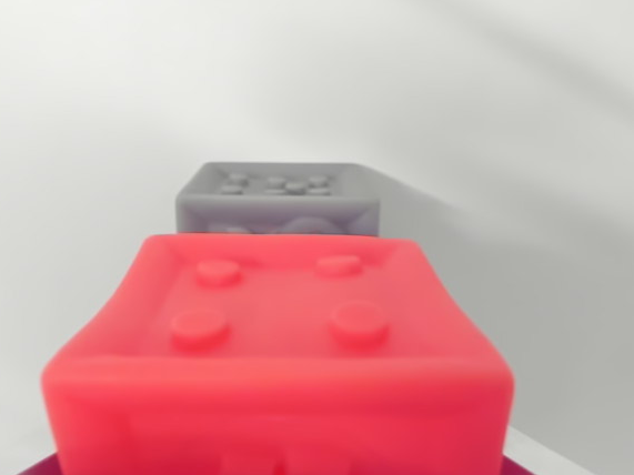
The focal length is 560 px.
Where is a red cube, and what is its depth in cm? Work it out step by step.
Position in the image: (254, 369)
Edge pixels: (47, 367), (507, 367)
Size in pixels = 507 - 47 = 460 px
Real size ≈ 5.5 cm
Depth = focal length * real size / size in pixels = 560 * 5.5 / 460 = 6.7 cm
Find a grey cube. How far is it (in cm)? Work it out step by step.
Position in the image: (261, 198)
Edge pixels: (178, 197), (378, 199)
Size in pixels = sqrt((378 - 178)^2 + (199 - 197)^2) = 200 px
Real size ≈ 5.2 cm
Depth = focal length * real size / size in pixels = 560 * 5.2 / 200 = 14.6 cm
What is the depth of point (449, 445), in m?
0.071
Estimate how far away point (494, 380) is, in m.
0.068
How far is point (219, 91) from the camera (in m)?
0.187
